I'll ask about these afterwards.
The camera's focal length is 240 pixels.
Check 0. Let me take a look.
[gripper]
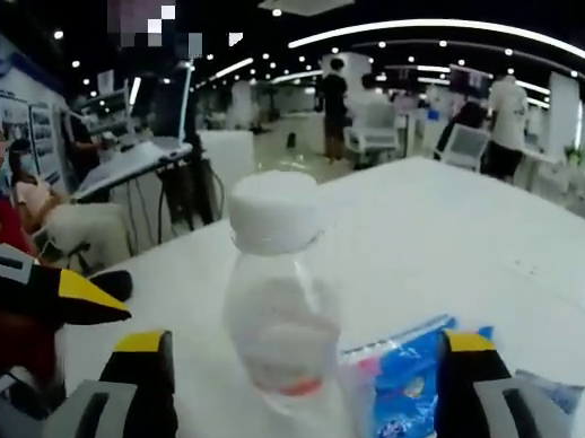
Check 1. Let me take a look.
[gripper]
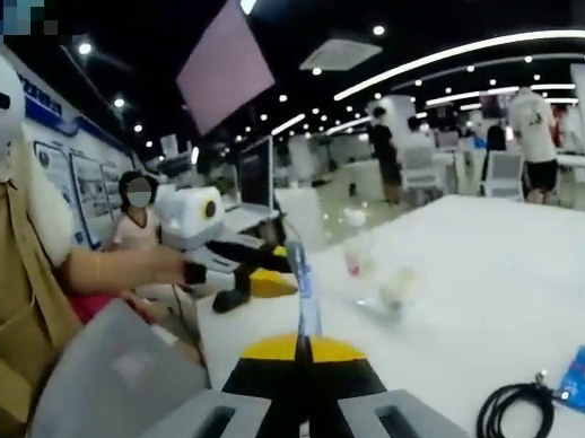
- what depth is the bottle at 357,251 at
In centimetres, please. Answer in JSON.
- {"result_cm": 39.6}
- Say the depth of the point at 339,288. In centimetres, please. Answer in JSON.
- {"result_cm": 50.0}
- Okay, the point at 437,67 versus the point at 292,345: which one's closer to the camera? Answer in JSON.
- {"result": "point at 292,345"}
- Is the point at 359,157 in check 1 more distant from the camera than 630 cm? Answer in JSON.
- {"result": false}
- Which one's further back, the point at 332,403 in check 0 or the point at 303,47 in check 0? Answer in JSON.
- {"result": "point at 303,47 in check 0"}
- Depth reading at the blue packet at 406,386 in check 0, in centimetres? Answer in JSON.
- {"result_cm": 12.7}
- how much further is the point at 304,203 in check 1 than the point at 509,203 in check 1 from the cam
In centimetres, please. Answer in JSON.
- {"result_cm": 146.0}
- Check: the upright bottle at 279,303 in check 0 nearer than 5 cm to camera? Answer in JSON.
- {"result": false}
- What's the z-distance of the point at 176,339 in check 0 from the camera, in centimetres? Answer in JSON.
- {"result_cm": 21.0}
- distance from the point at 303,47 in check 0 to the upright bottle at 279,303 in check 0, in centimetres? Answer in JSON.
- {"result_cm": 556.4}
